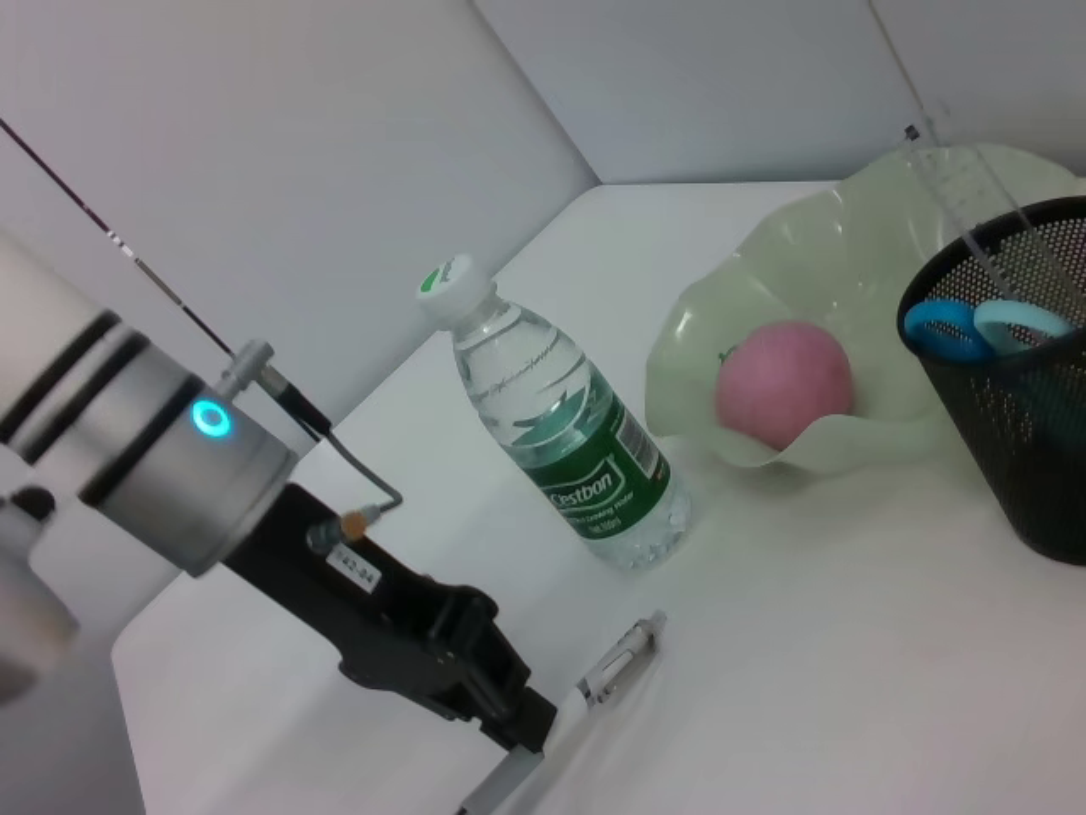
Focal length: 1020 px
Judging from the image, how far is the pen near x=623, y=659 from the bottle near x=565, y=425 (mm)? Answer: 108
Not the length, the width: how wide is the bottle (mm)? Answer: 59
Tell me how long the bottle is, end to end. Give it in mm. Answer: 181
